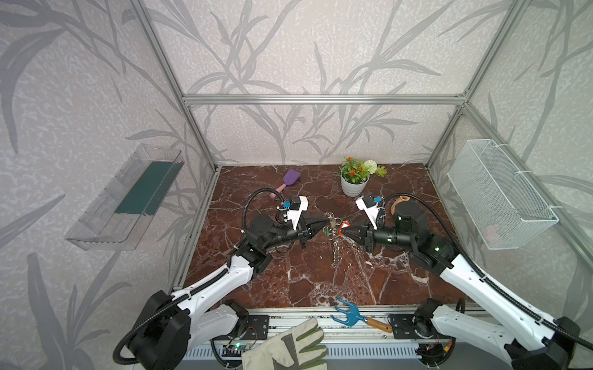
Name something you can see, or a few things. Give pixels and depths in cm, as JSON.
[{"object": "purple pink toy spatula", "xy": [291, 176], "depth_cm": 117.5}, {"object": "white wire mesh basket", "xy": [515, 218], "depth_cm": 61.7}, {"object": "white green work glove", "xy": [300, 348], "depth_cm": 70.9}, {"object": "white pot with flowers", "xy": [354, 176], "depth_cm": 99.3}]
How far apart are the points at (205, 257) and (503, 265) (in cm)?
111.2
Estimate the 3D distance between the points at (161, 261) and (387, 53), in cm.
115.4
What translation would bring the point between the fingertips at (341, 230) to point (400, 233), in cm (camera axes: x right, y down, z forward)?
13.9, -1.1, -8.9
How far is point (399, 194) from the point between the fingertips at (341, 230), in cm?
19.3
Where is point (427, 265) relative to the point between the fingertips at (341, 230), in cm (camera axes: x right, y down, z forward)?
17.3, 4.6, -15.9
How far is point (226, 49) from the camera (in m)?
0.832
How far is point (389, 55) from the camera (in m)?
0.854
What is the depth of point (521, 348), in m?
0.452
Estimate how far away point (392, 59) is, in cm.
86.1
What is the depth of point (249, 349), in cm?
71.0
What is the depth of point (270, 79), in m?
0.916
